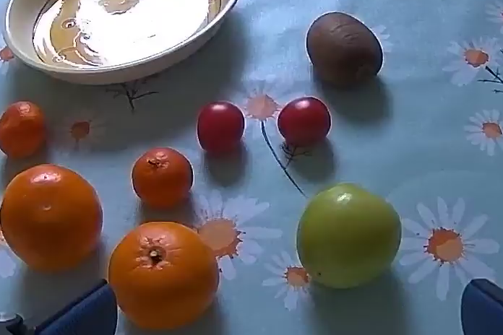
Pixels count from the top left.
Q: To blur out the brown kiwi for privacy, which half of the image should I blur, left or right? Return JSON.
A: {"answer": "right"}
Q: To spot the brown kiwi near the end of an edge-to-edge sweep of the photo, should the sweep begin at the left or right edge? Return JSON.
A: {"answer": "left"}
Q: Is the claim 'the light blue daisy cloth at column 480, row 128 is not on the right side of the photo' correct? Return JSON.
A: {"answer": "no"}
